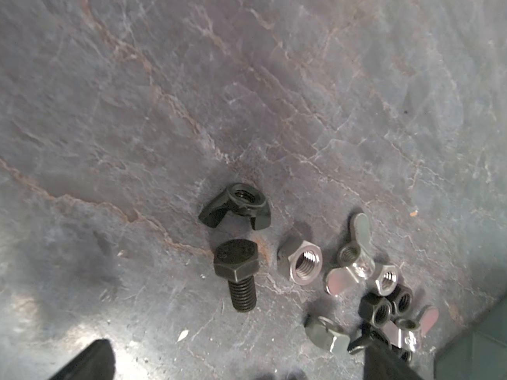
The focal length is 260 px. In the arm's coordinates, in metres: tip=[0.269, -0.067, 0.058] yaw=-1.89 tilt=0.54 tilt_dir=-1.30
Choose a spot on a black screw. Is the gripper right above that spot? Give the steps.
Black screw: pixel (236, 255)
Going straight down, the gripper lands at: (194, 297)
Error right in the image ≈ 0.017 m
Error up in the image ≈ 0.024 m
Image right, in the arm's axes = (cos(yaw), sin(yaw)) = (cos(-1.89), sin(-1.89)) = (-0.314, -0.949)
Image up, in the arm's axes = (-sin(yaw), cos(yaw)) = (0.949, -0.314)
Move = error right * image right + error up * image up = 0.017 * (-0.314, -0.949) + 0.024 * (0.949, -0.314) = (0.017, -0.024) m
Target = tip + move = (0.269, -0.067) + (0.017, -0.024) = (0.286, -0.091) m
Length of the move = sqrt(0.017^2 + (-0.024)^2) = 0.029 m
Lined up (within 0.02 m)? 0.029 >= 0.02, so no
